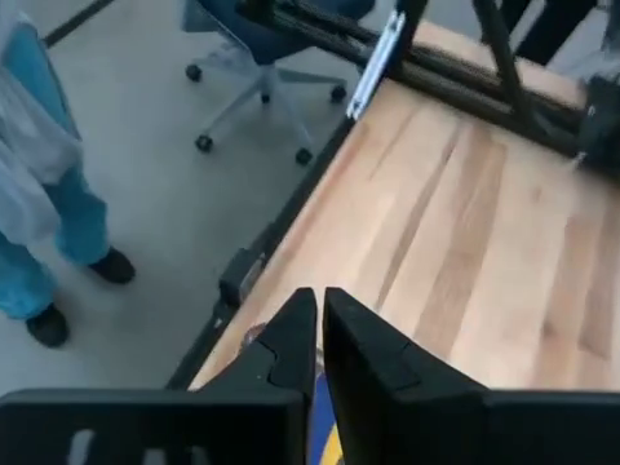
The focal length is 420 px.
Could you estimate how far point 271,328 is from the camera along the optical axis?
78 millimetres

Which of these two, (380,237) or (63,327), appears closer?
(380,237)

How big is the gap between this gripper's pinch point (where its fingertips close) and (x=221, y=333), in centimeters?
37.7

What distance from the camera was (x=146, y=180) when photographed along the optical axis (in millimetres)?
1513

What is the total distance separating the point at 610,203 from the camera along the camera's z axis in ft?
2.116

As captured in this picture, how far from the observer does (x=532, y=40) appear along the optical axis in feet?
3.147

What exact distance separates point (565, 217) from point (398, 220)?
248mm

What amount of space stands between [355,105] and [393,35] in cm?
11.5

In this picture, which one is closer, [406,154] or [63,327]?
[406,154]

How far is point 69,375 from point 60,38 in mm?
1546

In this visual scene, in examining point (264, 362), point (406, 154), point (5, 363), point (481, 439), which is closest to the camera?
point (481, 439)

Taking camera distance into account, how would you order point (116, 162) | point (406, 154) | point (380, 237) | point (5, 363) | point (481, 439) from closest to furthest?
1. point (481, 439)
2. point (380, 237)
3. point (406, 154)
4. point (5, 363)
5. point (116, 162)

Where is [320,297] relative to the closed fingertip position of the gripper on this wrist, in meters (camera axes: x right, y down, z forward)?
(0.009, 0.051, 0.341)

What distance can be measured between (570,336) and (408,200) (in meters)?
0.254

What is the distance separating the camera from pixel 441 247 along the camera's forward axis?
1.843ft

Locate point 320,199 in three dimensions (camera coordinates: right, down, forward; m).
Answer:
(0.014, -0.044, 0.571)

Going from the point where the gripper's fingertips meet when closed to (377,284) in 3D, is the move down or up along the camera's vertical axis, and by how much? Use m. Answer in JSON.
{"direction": "down", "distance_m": 0.045}

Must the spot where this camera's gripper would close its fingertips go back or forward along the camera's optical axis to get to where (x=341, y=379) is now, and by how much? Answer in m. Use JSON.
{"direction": "back", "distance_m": 0.024}

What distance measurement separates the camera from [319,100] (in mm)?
1845

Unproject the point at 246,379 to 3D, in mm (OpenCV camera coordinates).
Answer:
(-9, 21, 60)

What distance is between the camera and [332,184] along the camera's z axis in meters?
0.587

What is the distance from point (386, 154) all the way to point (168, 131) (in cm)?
125.8

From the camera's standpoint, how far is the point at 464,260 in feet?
1.827

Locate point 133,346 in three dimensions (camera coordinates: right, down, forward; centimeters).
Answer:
(-52.7, 34.2, 121.1)

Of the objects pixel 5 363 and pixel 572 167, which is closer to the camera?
pixel 572 167

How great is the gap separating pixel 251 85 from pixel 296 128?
25.7 centimetres

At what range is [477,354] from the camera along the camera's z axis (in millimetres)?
494
